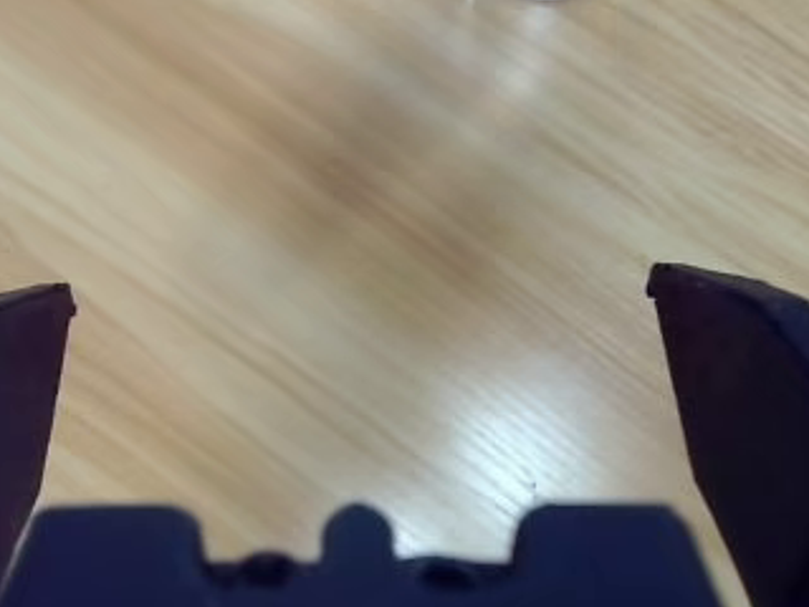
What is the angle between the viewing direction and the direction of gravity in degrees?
2
